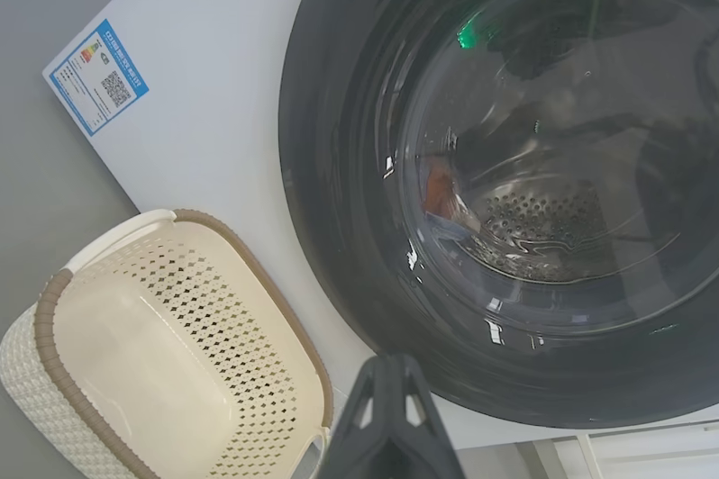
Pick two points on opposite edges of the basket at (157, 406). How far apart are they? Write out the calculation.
Actual size ≈ 23.1 cm
Endpoints: (82, 472), (282, 298)
Size in pixels = √((282 − 82)² + (472 − 298)²) = 265 px
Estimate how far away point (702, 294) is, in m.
0.36
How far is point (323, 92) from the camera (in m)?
0.34
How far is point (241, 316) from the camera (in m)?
0.49
